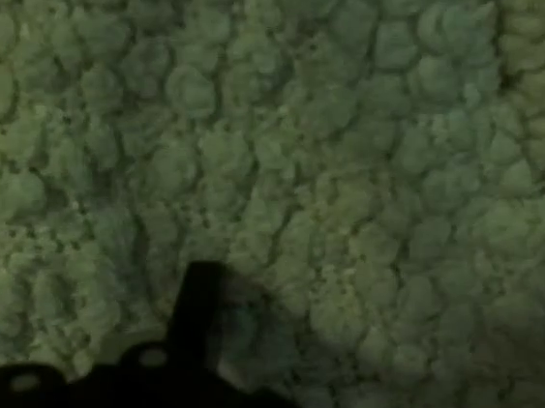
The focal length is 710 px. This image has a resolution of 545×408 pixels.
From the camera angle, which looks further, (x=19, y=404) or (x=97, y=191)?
(x=97, y=191)

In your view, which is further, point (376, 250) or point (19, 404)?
point (376, 250)

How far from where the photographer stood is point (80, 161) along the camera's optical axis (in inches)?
5.71

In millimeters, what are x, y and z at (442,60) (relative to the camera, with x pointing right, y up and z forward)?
(33, 28, 136)

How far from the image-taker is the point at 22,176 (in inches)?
5.78

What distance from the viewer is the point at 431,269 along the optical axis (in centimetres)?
14.3

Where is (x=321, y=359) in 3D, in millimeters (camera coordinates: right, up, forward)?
(11, -33, 152)

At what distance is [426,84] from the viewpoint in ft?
0.446

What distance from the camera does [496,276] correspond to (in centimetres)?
14.3

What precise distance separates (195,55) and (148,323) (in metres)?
0.060

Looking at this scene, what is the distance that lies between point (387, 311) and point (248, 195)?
0.037 metres

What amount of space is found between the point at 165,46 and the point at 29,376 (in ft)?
0.219

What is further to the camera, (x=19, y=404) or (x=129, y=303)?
(x=129, y=303)

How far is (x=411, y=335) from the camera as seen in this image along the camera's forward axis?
0.147 metres

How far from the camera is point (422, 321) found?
0.479 ft

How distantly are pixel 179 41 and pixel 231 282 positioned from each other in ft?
0.167

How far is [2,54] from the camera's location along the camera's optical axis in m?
0.144

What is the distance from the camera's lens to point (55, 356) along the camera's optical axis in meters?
0.163

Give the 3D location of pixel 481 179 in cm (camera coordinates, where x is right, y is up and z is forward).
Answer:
(4.2, 0.5, 14.1)

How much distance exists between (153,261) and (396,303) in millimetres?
52

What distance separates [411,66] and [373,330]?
0.178ft
